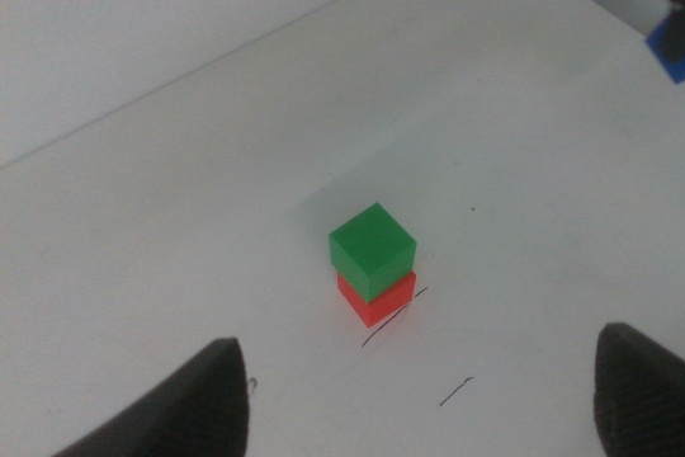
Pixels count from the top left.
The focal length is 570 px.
<question>How long is a straight line from the fingertips to the green cube located at (373,248)? No need to be exact.</question>
<answer>approx. 31 cm</answer>
